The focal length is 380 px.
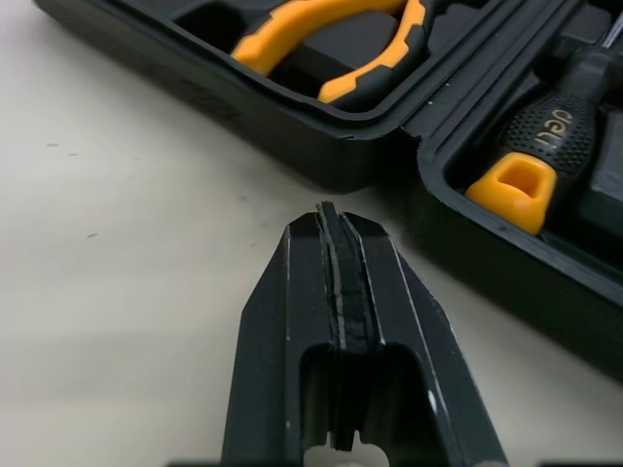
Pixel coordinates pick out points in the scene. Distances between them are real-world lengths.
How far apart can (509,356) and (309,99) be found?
3.21 inches

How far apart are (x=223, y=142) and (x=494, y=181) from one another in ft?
0.272

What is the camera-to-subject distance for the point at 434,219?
0.092 meters

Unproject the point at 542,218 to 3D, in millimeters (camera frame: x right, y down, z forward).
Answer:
(55, -3, 90)

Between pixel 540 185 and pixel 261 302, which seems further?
pixel 540 185

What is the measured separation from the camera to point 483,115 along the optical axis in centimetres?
10.2

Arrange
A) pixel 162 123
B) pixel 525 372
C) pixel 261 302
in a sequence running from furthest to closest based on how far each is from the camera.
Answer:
pixel 162 123
pixel 525 372
pixel 261 302

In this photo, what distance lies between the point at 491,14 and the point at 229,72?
3.52 inches

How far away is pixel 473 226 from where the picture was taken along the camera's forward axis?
0.085 meters

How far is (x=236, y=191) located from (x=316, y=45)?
5.2 cm

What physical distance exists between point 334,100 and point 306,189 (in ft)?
0.092

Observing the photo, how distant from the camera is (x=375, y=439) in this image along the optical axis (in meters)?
0.064

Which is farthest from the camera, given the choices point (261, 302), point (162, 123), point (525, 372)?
point (162, 123)

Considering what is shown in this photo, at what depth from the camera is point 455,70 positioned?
4.32 inches

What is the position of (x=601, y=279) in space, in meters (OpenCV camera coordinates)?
(0.058, 0.009, 0.076)

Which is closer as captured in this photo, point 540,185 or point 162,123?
point 540,185

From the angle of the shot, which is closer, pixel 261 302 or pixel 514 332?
pixel 261 302

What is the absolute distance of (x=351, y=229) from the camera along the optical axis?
7.8 cm

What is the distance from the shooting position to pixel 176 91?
13.2 cm

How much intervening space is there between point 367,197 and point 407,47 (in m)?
0.046

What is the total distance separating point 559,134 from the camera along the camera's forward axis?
0.101 m

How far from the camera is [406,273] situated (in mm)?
67

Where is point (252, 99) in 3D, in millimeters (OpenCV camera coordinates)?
(-16, -36, 104)
